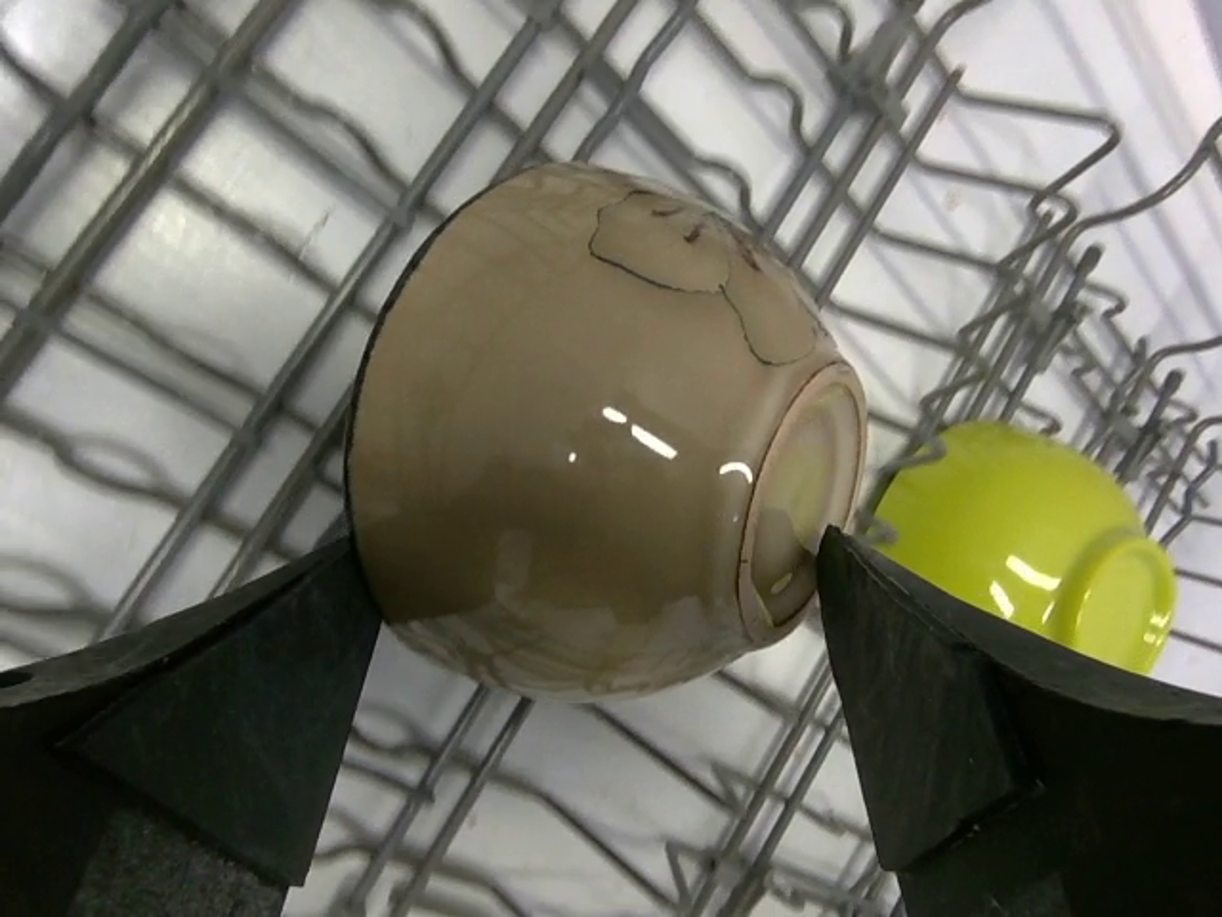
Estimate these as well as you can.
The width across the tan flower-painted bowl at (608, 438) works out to 3.4 inches.
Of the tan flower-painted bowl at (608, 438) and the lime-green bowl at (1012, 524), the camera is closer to the tan flower-painted bowl.
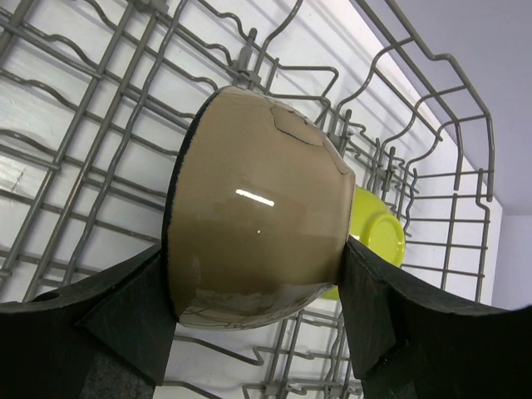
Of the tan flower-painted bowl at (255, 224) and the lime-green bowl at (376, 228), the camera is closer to the tan flower-painted bowl.
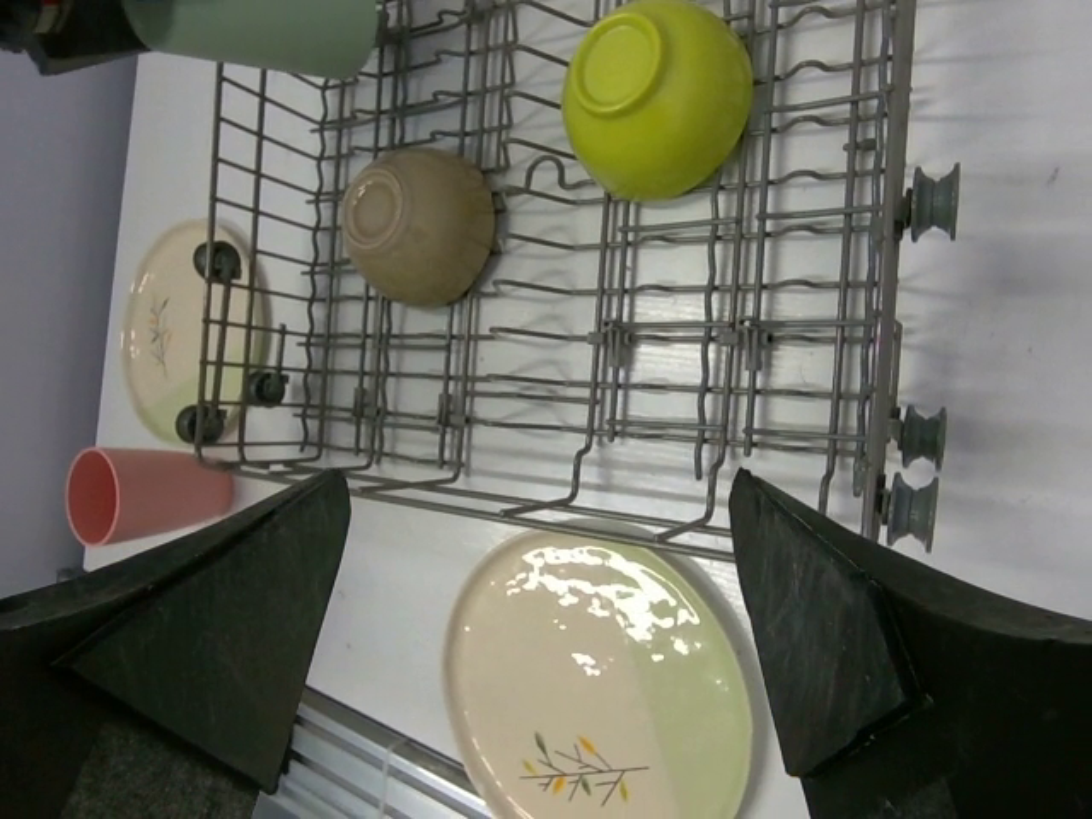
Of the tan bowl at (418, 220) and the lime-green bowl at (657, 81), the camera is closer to the lime-green bowl.
